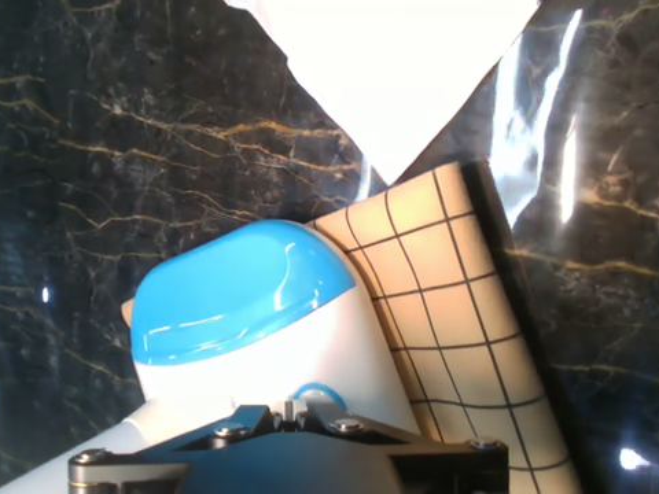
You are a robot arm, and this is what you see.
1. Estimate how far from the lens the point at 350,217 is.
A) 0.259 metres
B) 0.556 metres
A
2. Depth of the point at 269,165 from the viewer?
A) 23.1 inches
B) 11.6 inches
B
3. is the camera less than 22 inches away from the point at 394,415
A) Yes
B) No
A
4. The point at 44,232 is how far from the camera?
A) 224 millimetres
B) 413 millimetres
B
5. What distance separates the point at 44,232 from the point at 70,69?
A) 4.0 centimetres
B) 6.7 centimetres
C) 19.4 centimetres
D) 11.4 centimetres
D
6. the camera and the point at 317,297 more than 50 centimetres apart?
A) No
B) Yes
A
